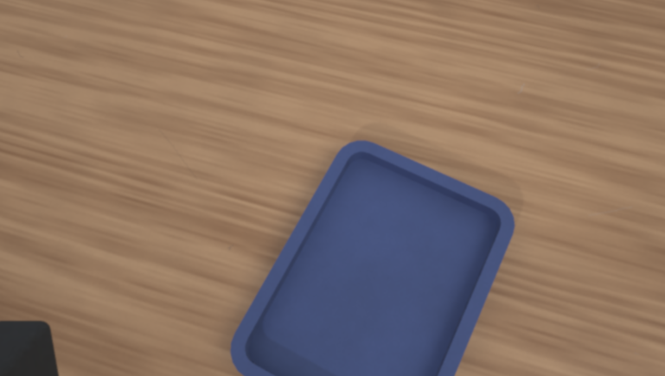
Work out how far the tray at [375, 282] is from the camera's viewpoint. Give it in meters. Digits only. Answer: 0.217
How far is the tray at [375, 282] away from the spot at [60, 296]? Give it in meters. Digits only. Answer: 0.132
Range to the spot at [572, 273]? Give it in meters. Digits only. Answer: 0.218
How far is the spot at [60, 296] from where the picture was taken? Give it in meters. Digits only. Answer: 0.223
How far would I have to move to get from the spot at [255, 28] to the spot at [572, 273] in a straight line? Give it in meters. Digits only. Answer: 0.190
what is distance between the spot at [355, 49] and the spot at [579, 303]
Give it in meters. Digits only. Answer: 0.155
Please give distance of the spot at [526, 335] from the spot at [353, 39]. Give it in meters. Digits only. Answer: 0.161
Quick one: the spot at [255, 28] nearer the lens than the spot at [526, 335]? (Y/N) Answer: N
